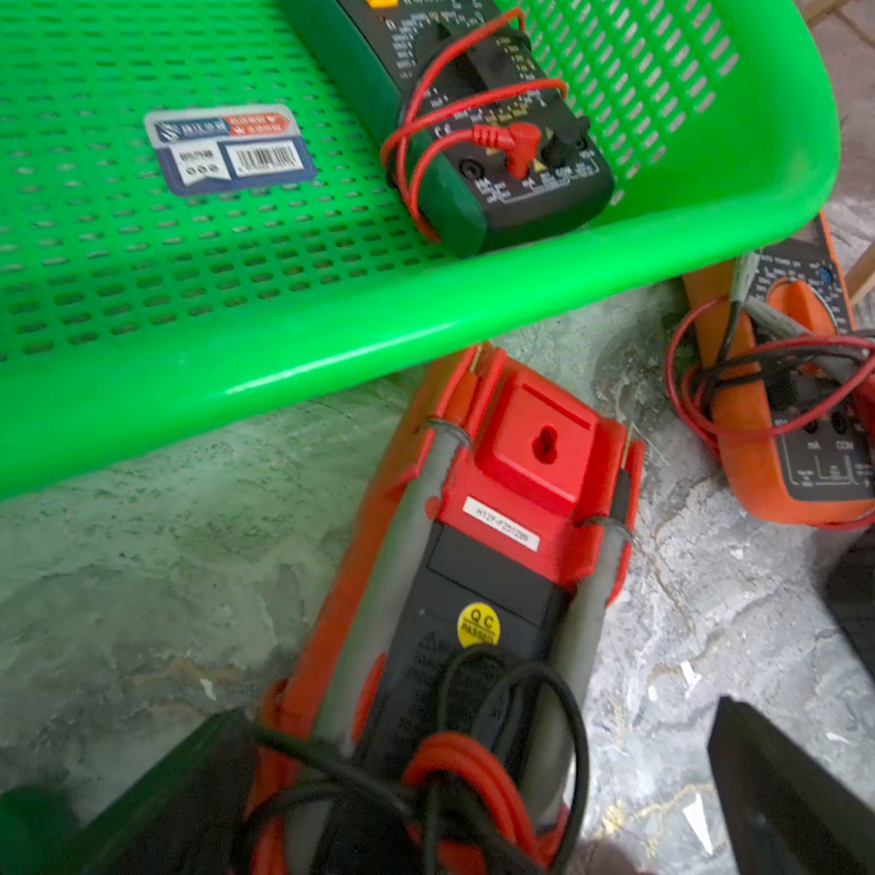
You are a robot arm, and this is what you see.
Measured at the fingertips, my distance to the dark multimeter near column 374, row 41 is 22 cm.
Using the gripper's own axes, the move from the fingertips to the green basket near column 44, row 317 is 14 cm left, 5 cm up and 9 cm forward.
